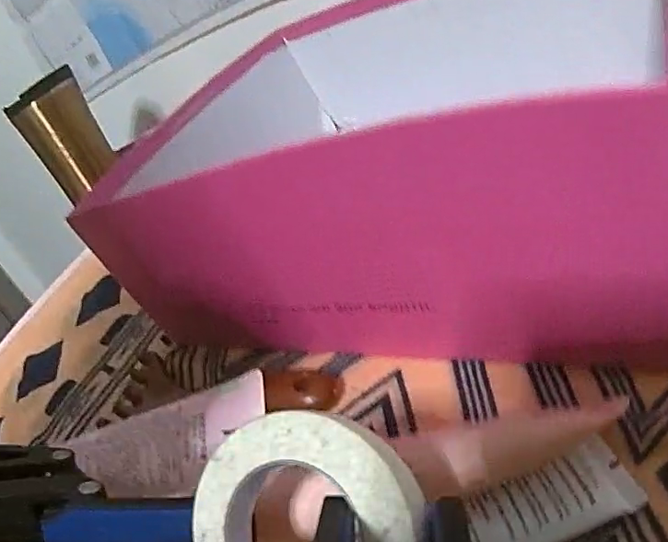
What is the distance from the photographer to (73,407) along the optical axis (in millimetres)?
340

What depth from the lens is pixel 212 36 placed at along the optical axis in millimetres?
555

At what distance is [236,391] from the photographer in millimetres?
237

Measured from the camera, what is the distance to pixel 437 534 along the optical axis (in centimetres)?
9.7

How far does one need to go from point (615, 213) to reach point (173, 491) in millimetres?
195

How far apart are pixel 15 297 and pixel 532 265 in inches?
59.90

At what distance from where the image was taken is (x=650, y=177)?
0.416 feet

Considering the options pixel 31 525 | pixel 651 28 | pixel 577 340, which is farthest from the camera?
pixel 651 28

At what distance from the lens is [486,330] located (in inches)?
7.86

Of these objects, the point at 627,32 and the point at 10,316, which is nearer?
the point at 627,32

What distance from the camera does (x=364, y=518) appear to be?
10.7 centimetres

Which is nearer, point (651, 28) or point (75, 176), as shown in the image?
point (651, 28)

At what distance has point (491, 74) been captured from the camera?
0.372 metres

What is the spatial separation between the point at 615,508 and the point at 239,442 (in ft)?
0.350

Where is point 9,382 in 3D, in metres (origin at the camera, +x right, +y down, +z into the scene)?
(-0.288, 0.085, 0.435)

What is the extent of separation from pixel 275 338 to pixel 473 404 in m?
0.111

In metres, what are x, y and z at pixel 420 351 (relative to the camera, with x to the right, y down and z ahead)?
(0.035, 0.032, 0.226)

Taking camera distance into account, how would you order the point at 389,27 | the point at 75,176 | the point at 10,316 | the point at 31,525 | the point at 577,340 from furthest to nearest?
the point at 10,316 > the point at 75,176 > the point at 389,27 > the point at 577,340 > the point at 31,525

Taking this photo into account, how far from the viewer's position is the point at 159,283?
11.30 inches

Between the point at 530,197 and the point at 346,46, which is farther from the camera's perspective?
the point at 346,46

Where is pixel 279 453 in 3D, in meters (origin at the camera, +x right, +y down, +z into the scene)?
(-0.012, 0.039, 0.119)

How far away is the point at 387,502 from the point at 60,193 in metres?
1.065

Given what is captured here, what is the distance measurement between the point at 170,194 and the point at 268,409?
98 millimetres
